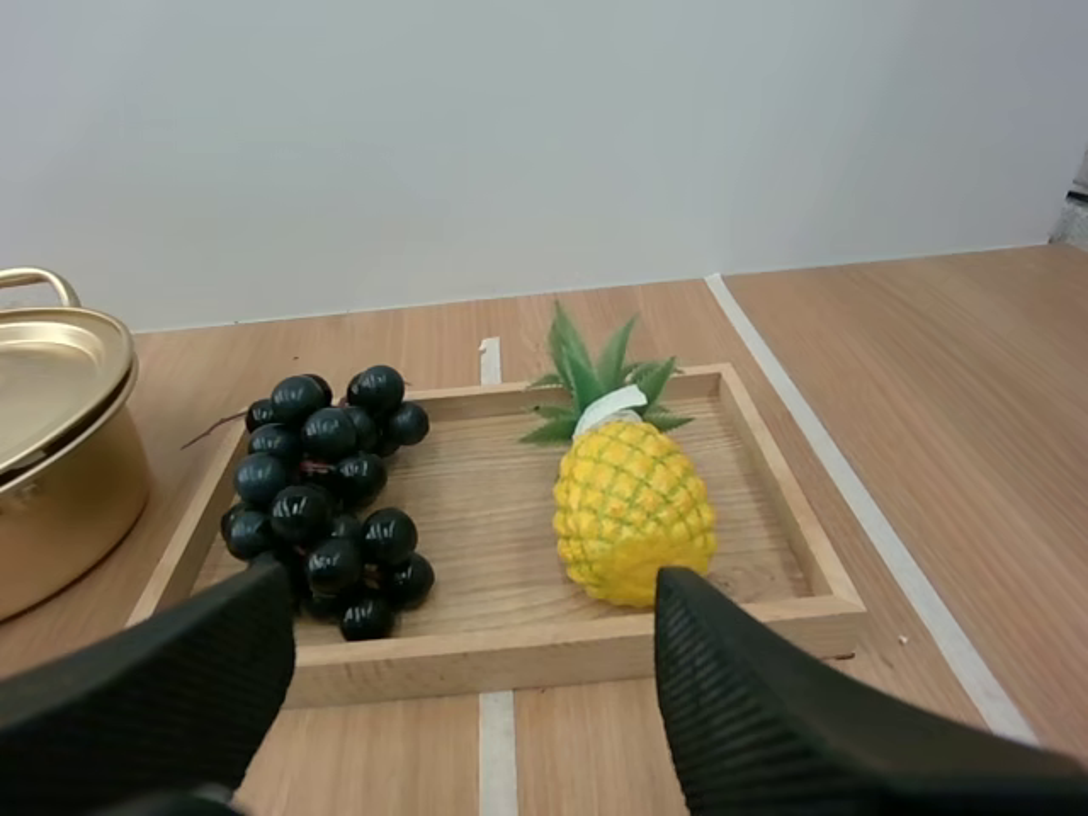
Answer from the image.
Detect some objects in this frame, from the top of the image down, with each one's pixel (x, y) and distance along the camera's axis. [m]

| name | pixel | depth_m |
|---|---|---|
| gold metal pot | [75, 473] | 0.264 |
| yellow pineapple | [631, 505] | 0.216 |
| wooden tray | [502, 612] | 0.250 |

